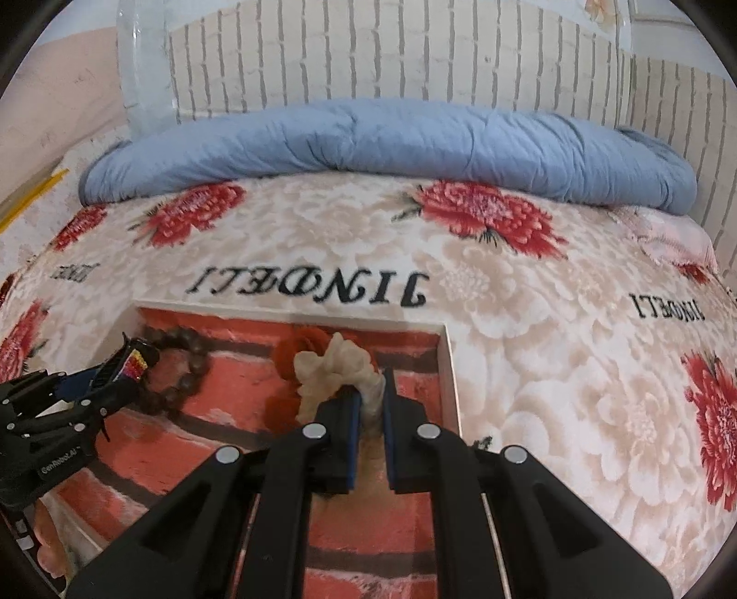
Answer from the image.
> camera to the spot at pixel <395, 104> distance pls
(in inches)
Depth: 22.2 in.
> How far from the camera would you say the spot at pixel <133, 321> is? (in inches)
Somewhere near 9.2 in.
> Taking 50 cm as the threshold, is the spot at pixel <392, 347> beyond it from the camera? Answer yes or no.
no
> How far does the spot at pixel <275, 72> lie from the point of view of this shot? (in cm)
Its depth is about 70.1 cm.
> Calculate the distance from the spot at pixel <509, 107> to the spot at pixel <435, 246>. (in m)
~0.821 m
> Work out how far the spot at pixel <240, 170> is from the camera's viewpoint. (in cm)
The depth is 54.7 cm.
